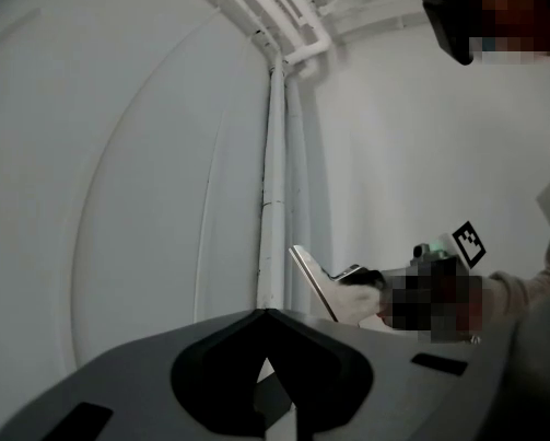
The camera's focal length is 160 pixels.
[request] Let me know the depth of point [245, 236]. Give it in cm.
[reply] Maybe 56.5cm.
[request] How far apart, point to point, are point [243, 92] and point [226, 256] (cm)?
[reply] 74.3cm or so.
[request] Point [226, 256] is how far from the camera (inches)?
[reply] Depth: 19.1in.
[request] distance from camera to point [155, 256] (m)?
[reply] About 0.313m.
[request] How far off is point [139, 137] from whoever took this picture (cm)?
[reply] Depth: 30.6cm.
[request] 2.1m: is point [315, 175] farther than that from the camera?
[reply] No.
